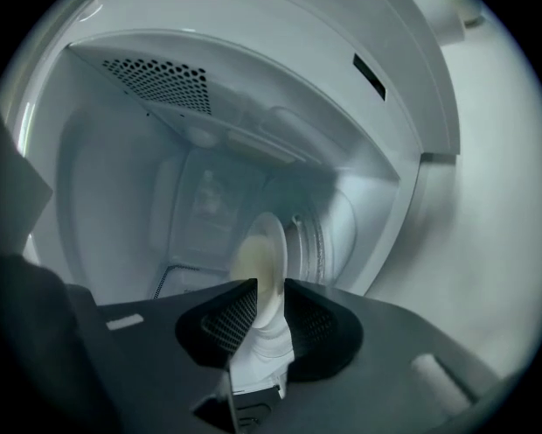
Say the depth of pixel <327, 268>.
Its depth is about 9.9cm.
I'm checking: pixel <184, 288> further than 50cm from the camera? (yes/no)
No.
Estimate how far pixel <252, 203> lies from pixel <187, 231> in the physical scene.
I get 16.9cm.
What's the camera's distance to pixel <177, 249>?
That's 27.8cm.
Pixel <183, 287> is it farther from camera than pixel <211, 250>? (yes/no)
No.
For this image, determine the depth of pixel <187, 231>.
28.3cm, roughly.
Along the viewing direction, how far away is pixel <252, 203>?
30.8cm, roughly.
